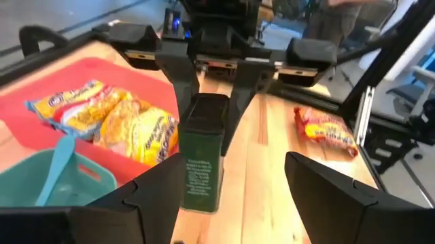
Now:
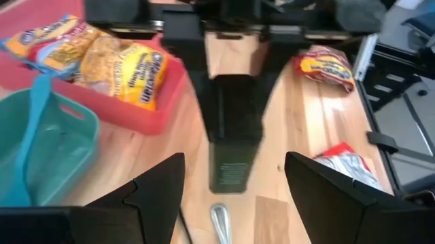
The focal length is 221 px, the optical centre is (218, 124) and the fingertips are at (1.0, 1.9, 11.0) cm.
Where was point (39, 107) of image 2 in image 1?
[60, 166]
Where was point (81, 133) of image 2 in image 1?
[94, 195]
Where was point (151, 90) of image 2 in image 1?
[166, 151]
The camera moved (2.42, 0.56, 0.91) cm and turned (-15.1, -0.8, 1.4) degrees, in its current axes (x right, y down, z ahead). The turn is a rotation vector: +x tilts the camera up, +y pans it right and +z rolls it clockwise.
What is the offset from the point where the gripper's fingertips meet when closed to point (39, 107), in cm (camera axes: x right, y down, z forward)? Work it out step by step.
Match in image 1: (60, 166)
Lens distortion: small
With the camera's turn undone = (60, 166) rotated by (15.1, 0.8, -1.4) degrees = (68, 111)
Shift in x = 68 − 39 = 29 px
Pixels from centre = 68 − 218 = -150 px
Depth = (focal length × move right − pixels from centre × move ahead) ÷ shift = (221 × 2.42 − (-150) × 0.91) ÷ 29 = (534.82 − (-136.5)) ÷ 29 = 671.32 ÷ 29 = 23.1 cm
Right of the camera ≈ -19.0 cm
Down from the camera ≈ -1.8 cm
Offset = (right, down, depth) − fingertips = (-19.0, -1.8, 23.1) − (1.0, 1.9, 11.0) = (-20.0, -3.7, 12.1) cm
If I closed now, would that point be between the fingertips? no
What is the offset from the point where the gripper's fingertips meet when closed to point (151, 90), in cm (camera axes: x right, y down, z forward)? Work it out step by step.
Match in image 1: (166, 151)
Lens distortion: small
With the camera's turn undone = (166, 151) rotated by (15.1, 0.8, -1.4) degrees = (169, 94)
Shift in x = 169 − 151 = 18 px
Pixels from centre = 169 − 218 = -49 px
Depth = (focal length × move right − pixels from centre × move ahead) ÷ shift = (221 × 2.42 − (-49) × 0.91) ÷ 18 = (534.82 − (-44.59)) ÷ 18 = 579.41 ÷ 18 = 32.2 cm
Right of the camera = (x − centre x) × depth ÷ focal length = (151 − 218) × 32.2 ÷ 221 = -9.8 cm
Down from the camera = (y − centre y) × depth ÷ focal length = (90 − 124) × 32.2 ÷ 221 = -5.0 cm
Offset = (right, down, depth) − fingertips = (-9.8, -5.0, 32.2) − (1.0, 1.9, 11.0) = (-10.8, -6.9, 21.2) cm
If I closed now, would that point be between the fingertips? no
